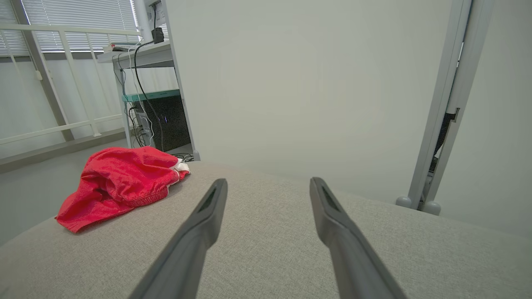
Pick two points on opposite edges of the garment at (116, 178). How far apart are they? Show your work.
Physical span ~ 13.2 cm
Edge pixels: (105, 149), (129, 211)
Span in the image = sqrt((129 - 105)**2 + (211 - 149)**2) = 66 px
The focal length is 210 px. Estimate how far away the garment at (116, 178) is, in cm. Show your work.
Distance from the camera = focal length * physical span / span in the image = 210 * 13.2 / 66 = 42.0 cm
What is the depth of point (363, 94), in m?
0.565
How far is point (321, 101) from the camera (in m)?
0.636
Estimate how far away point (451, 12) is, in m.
0.409
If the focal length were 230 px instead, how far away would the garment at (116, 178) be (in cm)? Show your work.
Distance from the camera = focal length * physical span / span in the image = 230 * 13.2 / 66 = 46.0 cm
